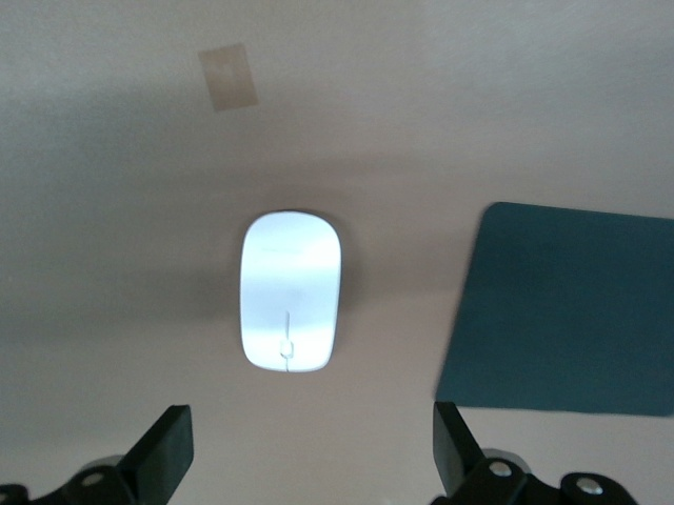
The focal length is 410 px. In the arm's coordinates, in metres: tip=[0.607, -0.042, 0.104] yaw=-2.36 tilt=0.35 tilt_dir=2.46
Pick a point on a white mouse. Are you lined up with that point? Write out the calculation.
White mouse: at (292, 305)
Going straight down, the gripper lands at: (316, 293)
Offset right in the image ≈ -0.016 m
Offset up in the image ≈ -0.007 m
Image right, in the arm's axes = (cos(yaw), sin(yaw)) = (cos(-2.36), sin(-2.36)) = (-0.710, -0.704)
Image up, in the arm's axes = (-sin(yaw), cos(yaw)) = (0.704, -0.710)
Move = offset right × image right + offset up × image up = -0.016 × (-0.710, -0.704) + (-0.007) × (0.704, -0.710) = (0.006, 0.016) m
Goal = tip + move = (0.607, -0.042) + (0.006, 0.016) = (0.613, -0.026) m
Length of the move = √(0.006² + 0.016²) = 0.017 m
Lined up (within 0.02 m)? 0.017 < 0.02, so yes
